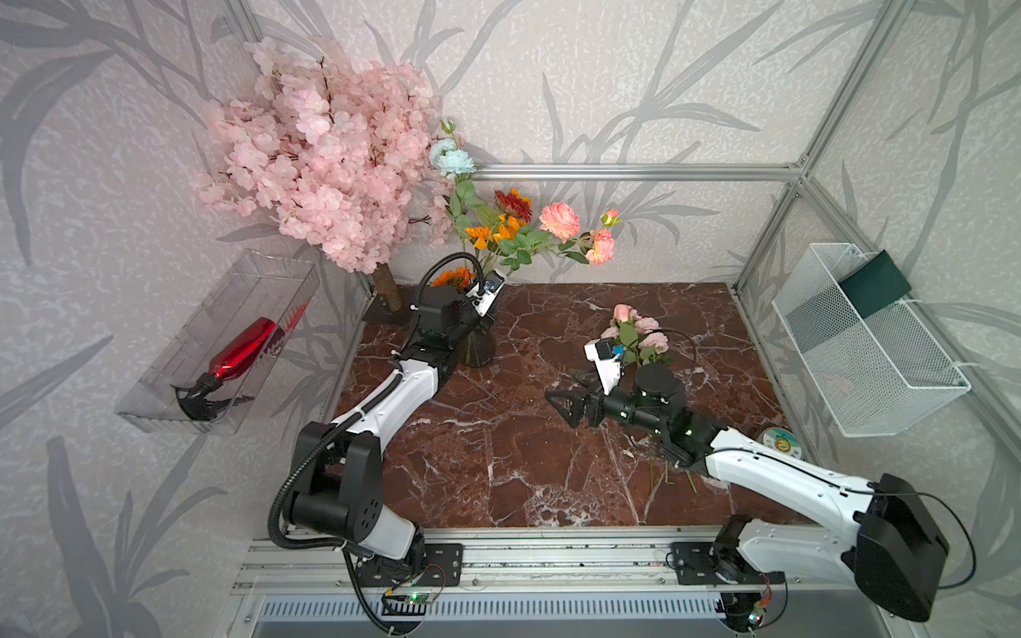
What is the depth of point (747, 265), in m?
1.196
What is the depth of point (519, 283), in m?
1.248
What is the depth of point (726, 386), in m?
1.007
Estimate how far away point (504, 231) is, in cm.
80.2
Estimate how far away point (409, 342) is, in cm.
67.9
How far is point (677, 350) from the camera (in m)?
1.079
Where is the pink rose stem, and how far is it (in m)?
(622, 312), 1.047 m
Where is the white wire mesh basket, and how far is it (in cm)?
(887, 364), 61.4 cm
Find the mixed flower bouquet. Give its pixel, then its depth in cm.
(503, 234), 80.8 cm
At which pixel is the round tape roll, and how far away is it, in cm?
(780, 439), 82.8 cm
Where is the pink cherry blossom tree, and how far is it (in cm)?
(360, 185), 80.8 cm
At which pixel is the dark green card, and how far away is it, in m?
(878, 283), 0.733 m
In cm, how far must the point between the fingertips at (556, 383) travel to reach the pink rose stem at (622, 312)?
39.5
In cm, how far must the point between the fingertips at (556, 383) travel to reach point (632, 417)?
15.5
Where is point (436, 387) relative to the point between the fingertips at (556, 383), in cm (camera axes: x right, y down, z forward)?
-19.8, -1.1, -10.2
